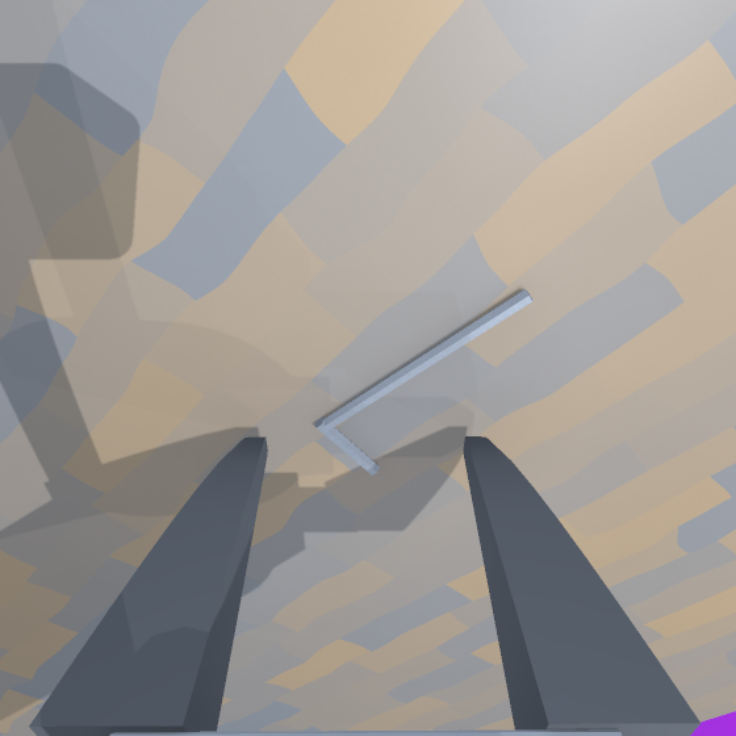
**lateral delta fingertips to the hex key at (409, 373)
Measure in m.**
right by 0.013 meters

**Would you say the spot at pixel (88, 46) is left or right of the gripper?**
left

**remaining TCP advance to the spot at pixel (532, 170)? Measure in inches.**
around 0.3 inches

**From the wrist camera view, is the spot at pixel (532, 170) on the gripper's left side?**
no

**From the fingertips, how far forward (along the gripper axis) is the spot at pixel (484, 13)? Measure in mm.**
around 7 millimeters

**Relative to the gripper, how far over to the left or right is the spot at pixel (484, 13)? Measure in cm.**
right by 2.4 centimeters

